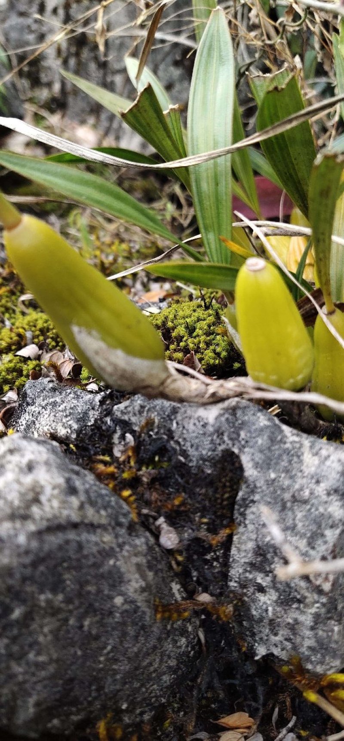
**please estimate depth for the bamboo-like leaf at pixel (212,135)**
~9.5 in

**So how far away from us is the green pseudobulb at pixel (271,328) in this picture?**
~7.6 in

**I'd like the distance from the camera to the white sheath at base.**
~7.8 in

**In this picture, how far from the camera is the surface at (322,504)?**
~7.8 in

**How far does the surface at (180,424) lie from the point of view of this shot?**
~8.4 in

